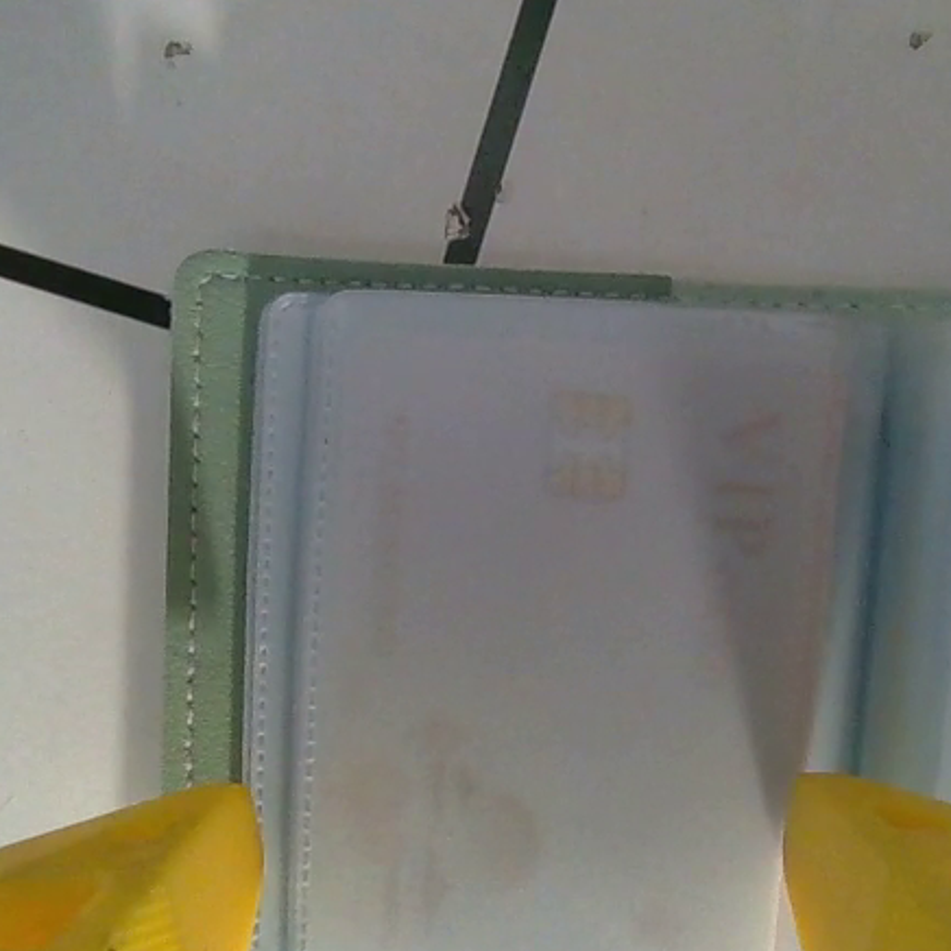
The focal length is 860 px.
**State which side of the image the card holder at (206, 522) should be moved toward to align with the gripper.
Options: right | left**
right

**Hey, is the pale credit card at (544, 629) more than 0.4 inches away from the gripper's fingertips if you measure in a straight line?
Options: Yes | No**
Yes

